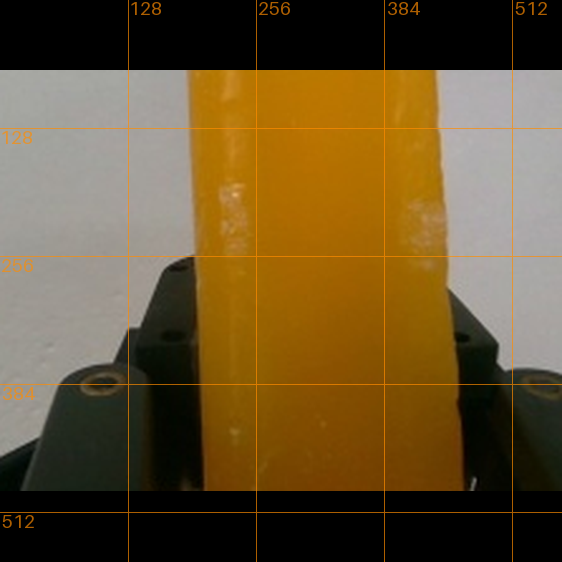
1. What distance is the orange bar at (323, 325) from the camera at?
Somewhere near 7.4 cm.
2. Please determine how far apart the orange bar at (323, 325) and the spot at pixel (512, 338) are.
Just about 11.5 cm.
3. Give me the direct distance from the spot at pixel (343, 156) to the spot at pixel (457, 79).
I get 12.9 cm.
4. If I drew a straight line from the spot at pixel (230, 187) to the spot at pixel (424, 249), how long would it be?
About 2.8 cm, straight-line.
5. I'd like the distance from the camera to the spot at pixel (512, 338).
I'd estimate 16.8 cm.
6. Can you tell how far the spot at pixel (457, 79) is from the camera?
Around 18.6 cm.
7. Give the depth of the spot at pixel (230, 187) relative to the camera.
That's 7.6 cm.
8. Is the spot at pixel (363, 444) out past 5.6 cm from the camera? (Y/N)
Y.
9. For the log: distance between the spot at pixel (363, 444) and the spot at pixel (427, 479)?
Roughly 1.0 cm in a straight line.
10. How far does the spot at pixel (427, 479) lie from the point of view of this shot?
Maybe 7.4 cm.
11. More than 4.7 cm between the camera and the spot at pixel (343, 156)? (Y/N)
Y.
